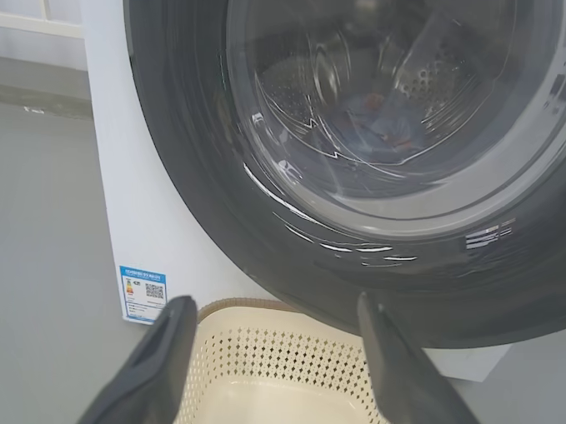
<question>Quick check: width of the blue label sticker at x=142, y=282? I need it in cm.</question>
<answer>Approx. 6.6 cm</answer>
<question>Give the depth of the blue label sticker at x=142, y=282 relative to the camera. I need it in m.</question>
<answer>Approx. 0.563 m</answer>
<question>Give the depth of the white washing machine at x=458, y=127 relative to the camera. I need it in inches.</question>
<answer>Approx. 16.6 in</answer>
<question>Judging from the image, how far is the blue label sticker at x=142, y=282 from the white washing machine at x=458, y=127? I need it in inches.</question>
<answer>Approx. 17.5 in</answer>
